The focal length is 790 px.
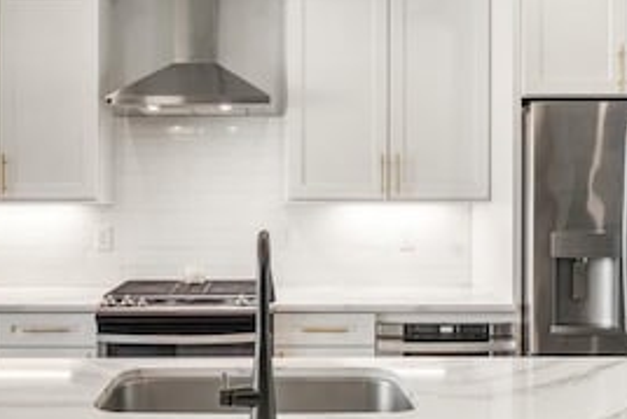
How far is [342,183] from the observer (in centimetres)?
364

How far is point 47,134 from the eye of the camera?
3.49 meters

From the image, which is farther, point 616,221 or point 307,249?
point 307,249

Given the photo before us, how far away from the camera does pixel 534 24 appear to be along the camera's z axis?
11.2 ft

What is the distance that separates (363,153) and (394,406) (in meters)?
1.77

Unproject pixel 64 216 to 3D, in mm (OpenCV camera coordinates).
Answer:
(-1239, 34, 3816)

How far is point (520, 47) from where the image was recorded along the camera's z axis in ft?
11.2

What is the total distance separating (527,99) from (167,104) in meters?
1.53

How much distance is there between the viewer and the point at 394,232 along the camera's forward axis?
3974 millimetres

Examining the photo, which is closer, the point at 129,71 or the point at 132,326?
the point at 132,326

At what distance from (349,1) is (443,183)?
0.93 meters

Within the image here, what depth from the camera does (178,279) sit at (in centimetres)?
384

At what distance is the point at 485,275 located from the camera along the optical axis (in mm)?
3826

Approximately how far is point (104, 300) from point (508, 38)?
80.2 inches

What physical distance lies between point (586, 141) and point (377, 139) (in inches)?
34.1

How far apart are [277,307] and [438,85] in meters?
1.25

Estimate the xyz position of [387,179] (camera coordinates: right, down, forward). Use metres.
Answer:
(0.32, -0.14, 3.64)

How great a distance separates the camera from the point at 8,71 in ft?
11.4

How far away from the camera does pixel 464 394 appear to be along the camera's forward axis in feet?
6.14

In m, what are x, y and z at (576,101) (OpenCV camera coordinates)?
(1.07, -0.44, 3.37)
